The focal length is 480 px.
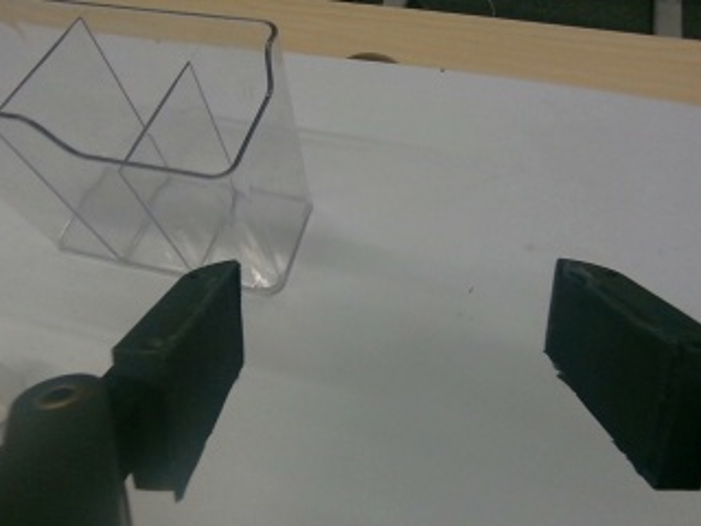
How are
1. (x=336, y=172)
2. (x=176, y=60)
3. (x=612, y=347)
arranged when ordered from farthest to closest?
(x=336, y=172) > (x=176, y=60) > (x=612, y=347)

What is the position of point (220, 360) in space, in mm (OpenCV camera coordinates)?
(-23, 18, 86)

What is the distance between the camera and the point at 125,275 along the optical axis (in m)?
0.238

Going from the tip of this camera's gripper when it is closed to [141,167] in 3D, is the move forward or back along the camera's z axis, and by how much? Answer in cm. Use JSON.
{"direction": "forward", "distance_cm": 4.8}

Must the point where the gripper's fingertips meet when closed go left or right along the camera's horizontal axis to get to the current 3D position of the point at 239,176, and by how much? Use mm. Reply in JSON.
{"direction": "left", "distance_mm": 46}

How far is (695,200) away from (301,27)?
295mm

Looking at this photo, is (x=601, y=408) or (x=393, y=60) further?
(x=393, y=60)

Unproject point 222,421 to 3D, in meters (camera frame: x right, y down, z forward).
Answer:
(-0.053, 0.066, 0.197)

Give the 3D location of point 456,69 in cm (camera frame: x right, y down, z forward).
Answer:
(7.6, -13.8, 33.7)

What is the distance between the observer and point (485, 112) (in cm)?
27.8

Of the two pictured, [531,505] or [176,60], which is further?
[176,60]

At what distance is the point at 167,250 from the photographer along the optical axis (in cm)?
21.7

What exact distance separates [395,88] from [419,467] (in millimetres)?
217

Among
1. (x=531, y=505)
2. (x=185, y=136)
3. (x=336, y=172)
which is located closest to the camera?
(x=531, y=505)

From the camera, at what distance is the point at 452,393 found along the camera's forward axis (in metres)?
0.198

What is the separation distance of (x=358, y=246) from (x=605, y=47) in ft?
0.830

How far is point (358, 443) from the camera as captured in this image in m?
0.190

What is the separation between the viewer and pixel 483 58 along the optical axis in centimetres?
34.1

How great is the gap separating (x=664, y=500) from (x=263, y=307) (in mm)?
176

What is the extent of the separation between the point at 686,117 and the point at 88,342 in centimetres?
33.8

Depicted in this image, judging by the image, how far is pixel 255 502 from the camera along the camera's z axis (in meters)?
0.181

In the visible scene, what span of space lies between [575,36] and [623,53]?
3.6cm

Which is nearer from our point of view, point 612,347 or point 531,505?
point 612,347

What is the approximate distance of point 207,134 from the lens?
23.6 centimetres

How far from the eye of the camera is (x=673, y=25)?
1261mm

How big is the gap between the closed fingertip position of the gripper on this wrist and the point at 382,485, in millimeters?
105

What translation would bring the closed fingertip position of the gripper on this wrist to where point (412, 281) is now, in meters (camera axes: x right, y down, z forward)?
(0.020, 0.002, 0.113)
